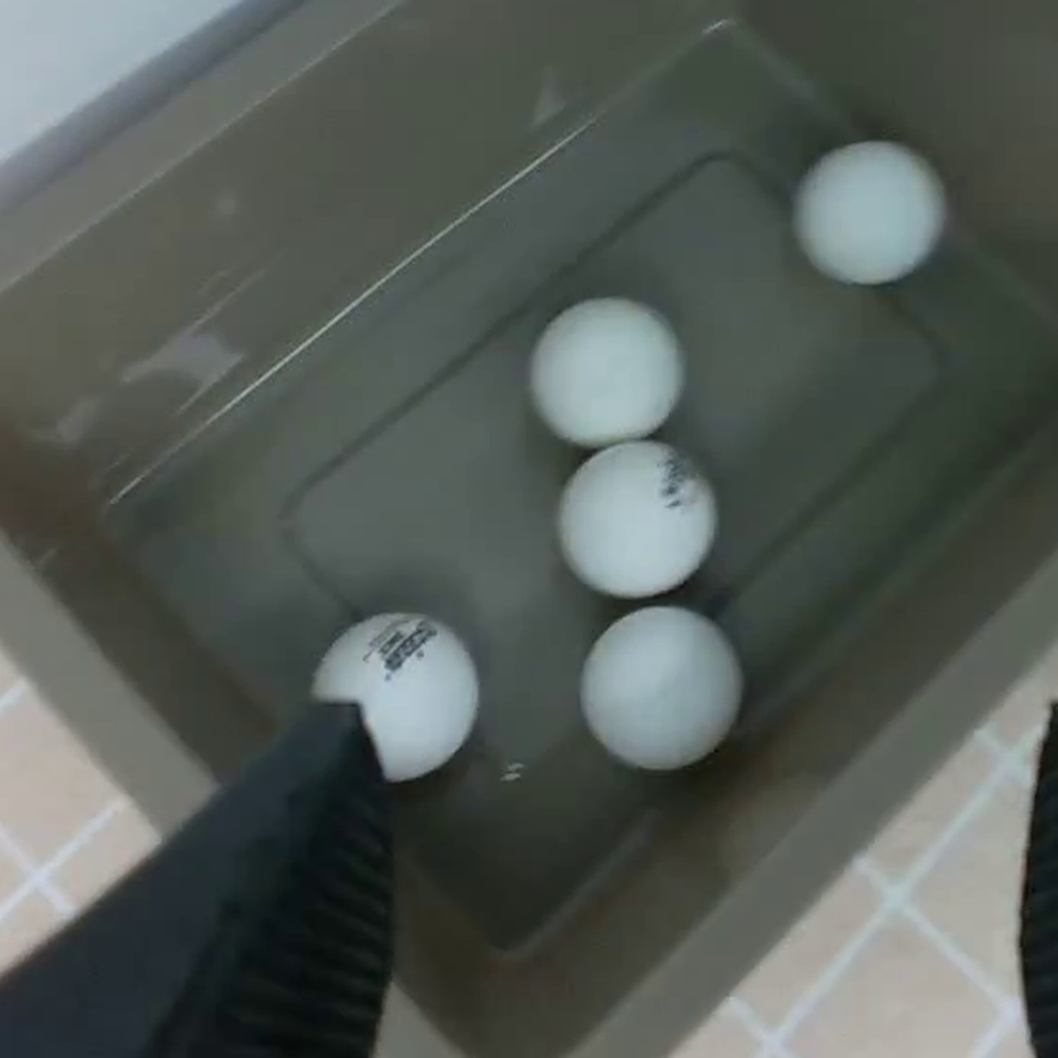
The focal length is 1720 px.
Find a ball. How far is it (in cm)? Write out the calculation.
Location: (663, 678)
Edge pixels: (604, 745), (719, 630)
Span in pixels = sqrt((719 - 604)**2 + (745 - 630)**2) = 163 px
Actual span ~ 3.8 cm
Depth = focal length * actual span / span in pixels = 1720 * 3.8 / 163 = 40.1 cm
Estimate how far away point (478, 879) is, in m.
0.418
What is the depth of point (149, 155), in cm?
38.6
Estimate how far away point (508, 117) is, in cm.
47.7
